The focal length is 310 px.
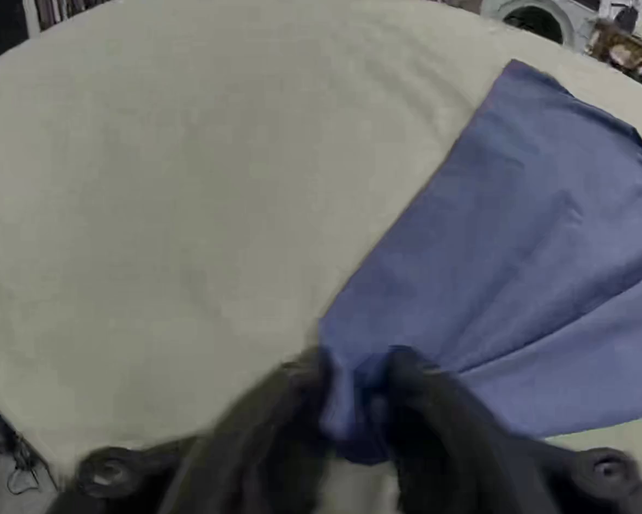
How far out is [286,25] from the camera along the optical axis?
1.073ft

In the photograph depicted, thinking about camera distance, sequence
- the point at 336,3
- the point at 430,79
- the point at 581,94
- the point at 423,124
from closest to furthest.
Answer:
the point at 423,124
the point at 430,79
the point at 581,94
the point at 336,3

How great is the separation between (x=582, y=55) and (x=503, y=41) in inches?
21.65

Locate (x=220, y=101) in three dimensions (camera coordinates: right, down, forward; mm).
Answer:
(-81, -118, 213)

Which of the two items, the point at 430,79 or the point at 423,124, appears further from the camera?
the point at 430,79

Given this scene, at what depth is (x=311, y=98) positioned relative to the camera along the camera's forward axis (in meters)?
0.221

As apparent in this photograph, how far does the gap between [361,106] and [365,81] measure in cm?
4.8

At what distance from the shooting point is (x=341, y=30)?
0.333m

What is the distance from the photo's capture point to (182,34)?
0.984ft

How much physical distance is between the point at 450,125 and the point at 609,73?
37.51 inches

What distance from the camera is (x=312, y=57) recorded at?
267 mm

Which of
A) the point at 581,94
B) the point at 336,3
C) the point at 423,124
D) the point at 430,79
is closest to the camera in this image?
the point at 423,124

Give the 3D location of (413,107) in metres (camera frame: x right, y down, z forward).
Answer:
(0.075, -0.123, 0.227)

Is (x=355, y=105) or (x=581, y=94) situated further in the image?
(x=581, y=94)

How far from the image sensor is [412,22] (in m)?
0.413

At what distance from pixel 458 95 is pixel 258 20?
0.962 feet

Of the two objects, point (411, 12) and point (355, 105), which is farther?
point (411, 12)

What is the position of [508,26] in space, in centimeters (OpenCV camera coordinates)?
(54.8, -67.1, 62.3)

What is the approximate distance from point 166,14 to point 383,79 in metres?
0.408

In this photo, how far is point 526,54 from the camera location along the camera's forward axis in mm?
428

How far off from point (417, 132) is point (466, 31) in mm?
462

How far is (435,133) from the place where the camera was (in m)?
0.208

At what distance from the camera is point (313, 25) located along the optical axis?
0.337m
